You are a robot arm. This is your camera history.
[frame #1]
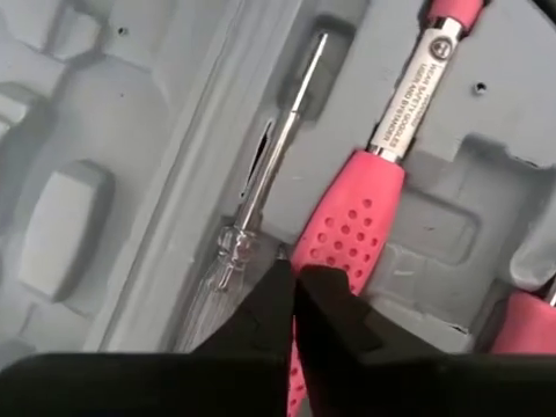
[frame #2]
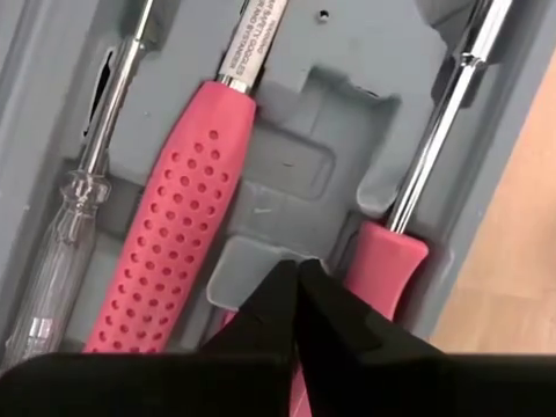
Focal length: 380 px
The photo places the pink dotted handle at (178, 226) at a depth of 10.0 cm.
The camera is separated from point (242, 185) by 11.0 cm.
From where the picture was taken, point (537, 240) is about 12.9 cm away.
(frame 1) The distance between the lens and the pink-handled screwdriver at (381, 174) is 9.6 cm.
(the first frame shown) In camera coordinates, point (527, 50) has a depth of 9.3 cm.
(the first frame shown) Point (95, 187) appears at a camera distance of 10.6 cm.
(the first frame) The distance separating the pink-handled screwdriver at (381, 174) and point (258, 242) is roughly 3.8 cm.
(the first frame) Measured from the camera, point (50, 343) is 11.5 cm away.
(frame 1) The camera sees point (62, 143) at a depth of 11.1 cm.
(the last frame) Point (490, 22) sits 9.7 cm from the camera.
